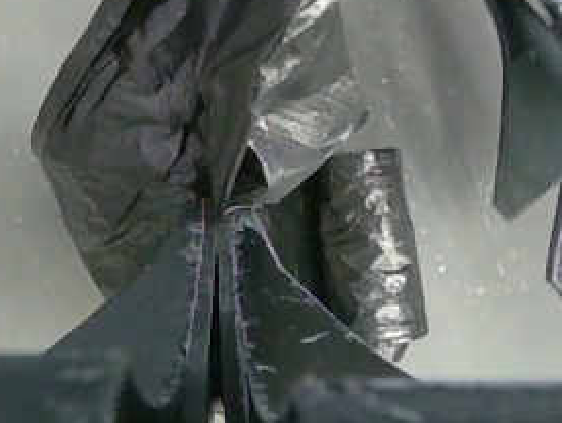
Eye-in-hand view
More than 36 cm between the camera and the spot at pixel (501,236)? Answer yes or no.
yes
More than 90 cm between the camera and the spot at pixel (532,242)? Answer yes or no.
no
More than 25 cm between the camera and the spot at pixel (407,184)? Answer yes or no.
yes
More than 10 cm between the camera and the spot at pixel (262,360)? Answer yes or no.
no
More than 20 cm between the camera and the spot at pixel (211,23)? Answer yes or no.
no
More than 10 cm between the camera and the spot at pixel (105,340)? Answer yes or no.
no
